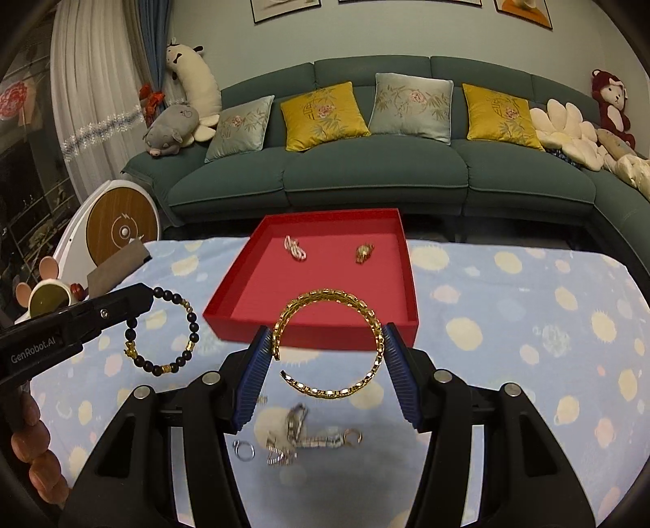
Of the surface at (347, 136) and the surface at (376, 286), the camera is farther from the surface at (347, 136).
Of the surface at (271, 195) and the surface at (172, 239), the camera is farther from the surface at (172, 239).
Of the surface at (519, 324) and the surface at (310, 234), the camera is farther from the surface at (310, 234).
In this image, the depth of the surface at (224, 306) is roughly 31.3 cm.
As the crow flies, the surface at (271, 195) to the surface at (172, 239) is 95.8 cm.
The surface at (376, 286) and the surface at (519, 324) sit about 20.4 cm from each other.
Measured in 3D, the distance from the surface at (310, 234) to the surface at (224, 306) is 21.0 cm.
